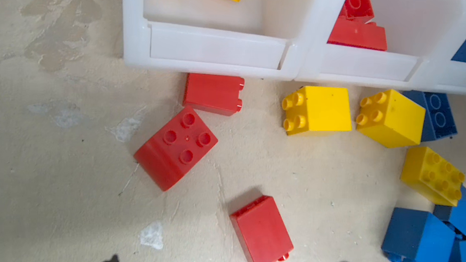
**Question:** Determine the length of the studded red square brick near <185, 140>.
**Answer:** 4.8 cm, roughly.

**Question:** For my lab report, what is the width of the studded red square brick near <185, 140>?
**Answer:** Roughly 3.1 cm.

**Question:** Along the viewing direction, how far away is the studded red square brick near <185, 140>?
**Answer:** 18.2 cm or so.

